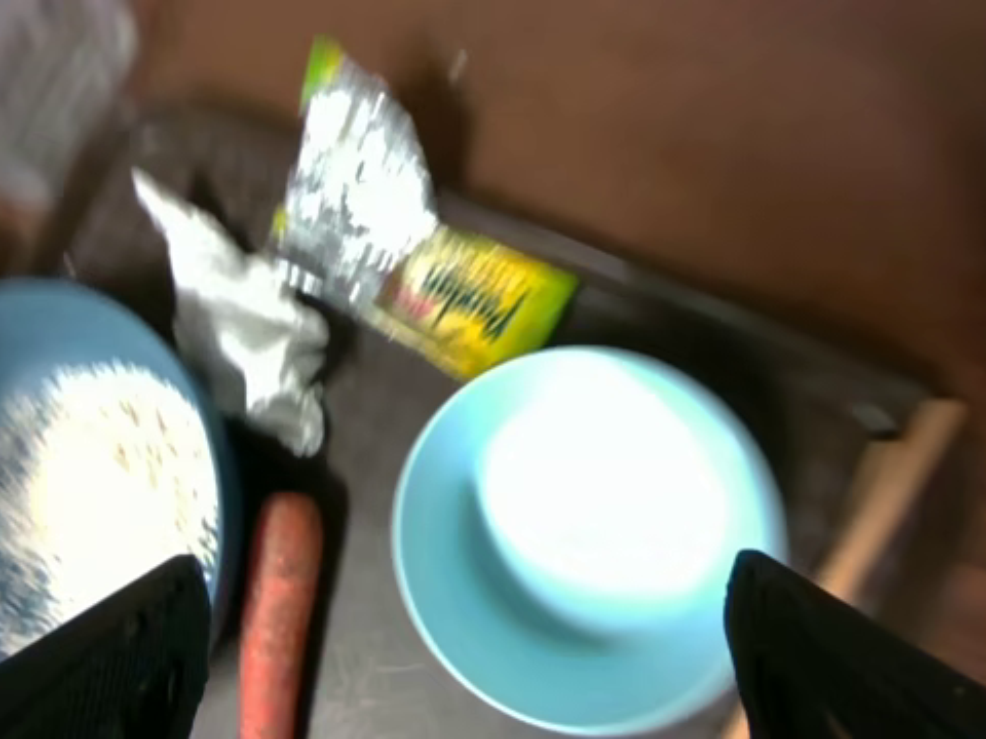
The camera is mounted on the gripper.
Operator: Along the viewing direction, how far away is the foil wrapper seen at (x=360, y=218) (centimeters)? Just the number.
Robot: 27.7
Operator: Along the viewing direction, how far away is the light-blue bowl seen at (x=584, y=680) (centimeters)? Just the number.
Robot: 21.5
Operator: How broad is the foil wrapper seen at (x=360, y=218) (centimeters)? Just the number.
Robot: 6.3
